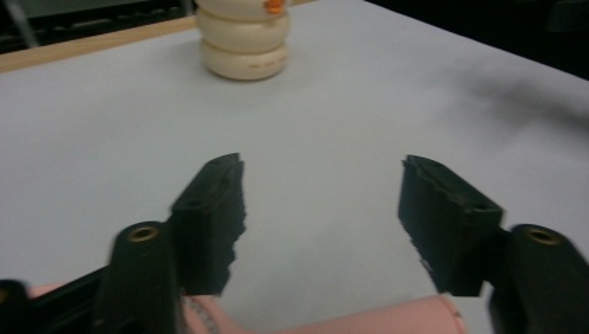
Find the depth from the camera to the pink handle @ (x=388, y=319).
Approx. 0.151 m.
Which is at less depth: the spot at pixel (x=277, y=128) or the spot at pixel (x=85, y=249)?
The spot at pixel (x=85, y=249).
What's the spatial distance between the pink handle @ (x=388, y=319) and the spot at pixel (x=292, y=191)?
Approx. 0.111 m.
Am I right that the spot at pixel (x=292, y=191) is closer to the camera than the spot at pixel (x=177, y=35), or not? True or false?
True.
